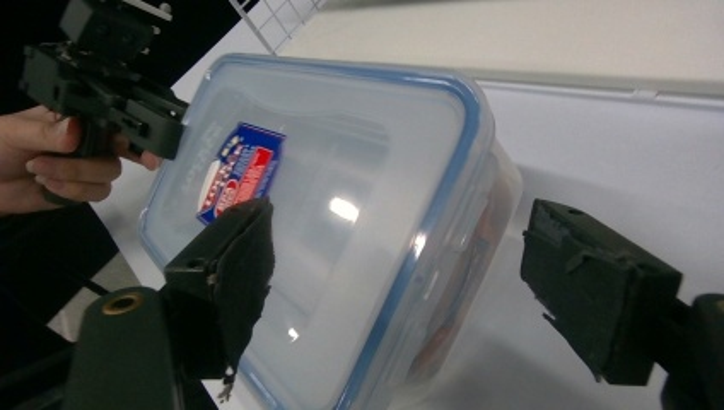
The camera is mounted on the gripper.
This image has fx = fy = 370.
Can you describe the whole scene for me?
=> A clear plastic box with a lid and a colourful label sits tilted on a pale surface, between two dark, worn gripper fingers. On the left, a person's hand holds a black mechanical device against the edge of the box. White wire mesh and a pale panel are visible behind it.
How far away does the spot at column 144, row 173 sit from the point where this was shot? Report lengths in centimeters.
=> ~41.6 centimeters
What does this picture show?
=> It shows a lidded see-through plastic box between the black jaws of a gripper, with a hand holding another black device beside it.
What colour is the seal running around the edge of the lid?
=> The seal around the lid's edge is blue.
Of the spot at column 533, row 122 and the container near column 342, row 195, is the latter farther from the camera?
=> no
